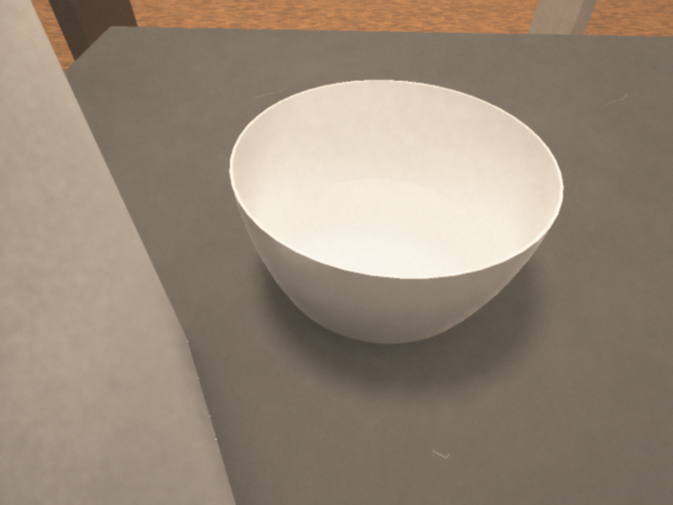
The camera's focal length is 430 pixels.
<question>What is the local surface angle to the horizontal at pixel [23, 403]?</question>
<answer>90°.</answer>
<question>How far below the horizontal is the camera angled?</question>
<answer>47°.</answer>
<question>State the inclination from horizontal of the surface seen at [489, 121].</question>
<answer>86°.</answer>
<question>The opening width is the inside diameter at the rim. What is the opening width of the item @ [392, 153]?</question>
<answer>0.164 m.</answer>
